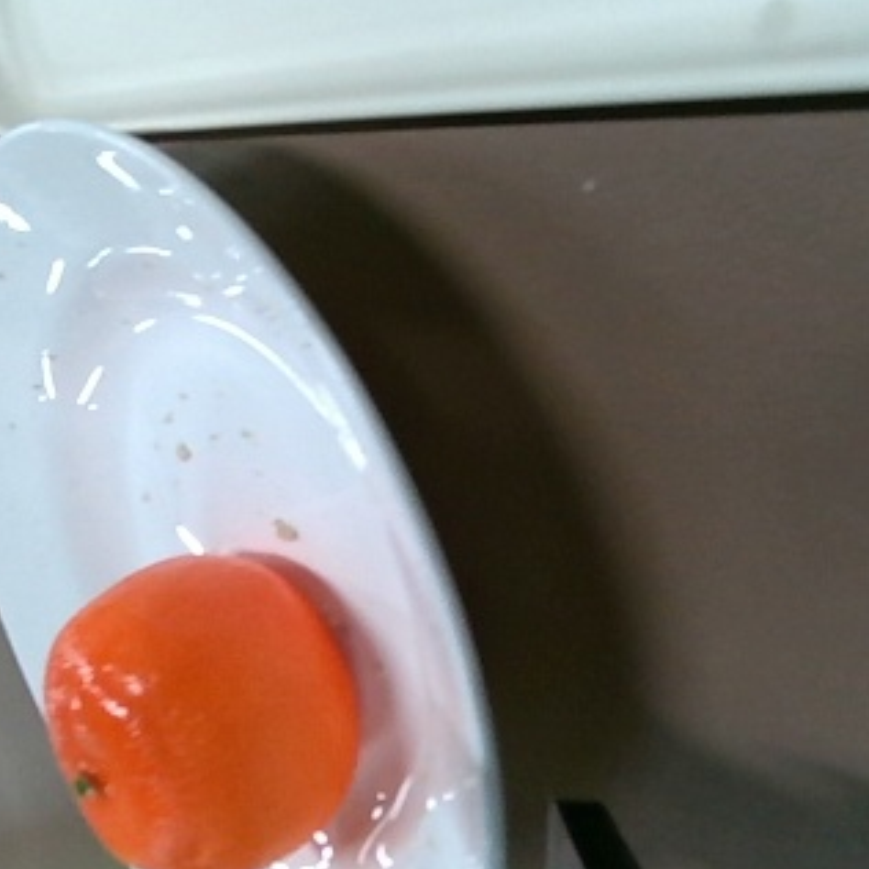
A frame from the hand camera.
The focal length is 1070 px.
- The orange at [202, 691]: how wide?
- Just about 2.5 inches.
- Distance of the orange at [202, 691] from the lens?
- The orange at [202, 691] sits about 8.5 inches away.
